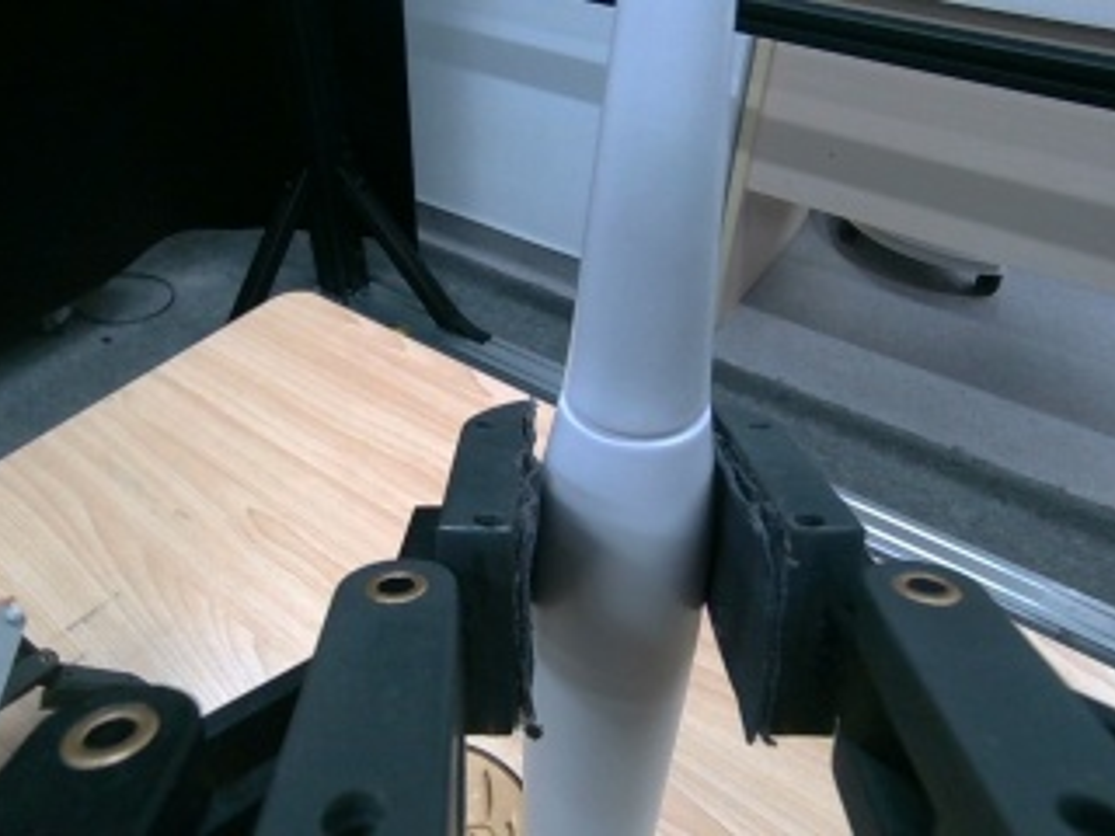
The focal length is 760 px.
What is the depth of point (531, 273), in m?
1.705
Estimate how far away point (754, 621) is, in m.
0.080
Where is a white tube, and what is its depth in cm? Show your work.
Position in the image: (628, 458)
Edge pixels: (559, 412), (709, 423)
Size in the image = √((709 − 559)² + (423 − 412)²) = 150 px
Real size ≈ 1.7 cm
Distance = focal length × real size ÷ size in the image = 760 × 1.7 ÷ 150 = 8.6 cm
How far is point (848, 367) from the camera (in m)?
1.470
